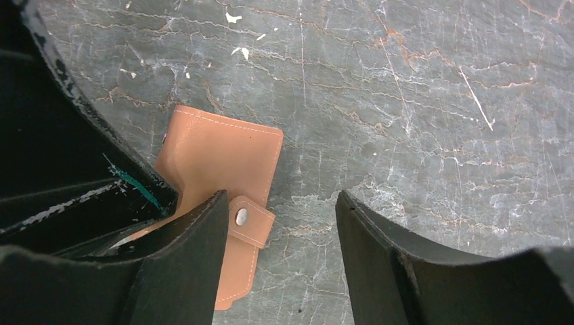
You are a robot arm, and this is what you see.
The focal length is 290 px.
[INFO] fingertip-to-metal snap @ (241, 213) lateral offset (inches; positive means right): -0.8
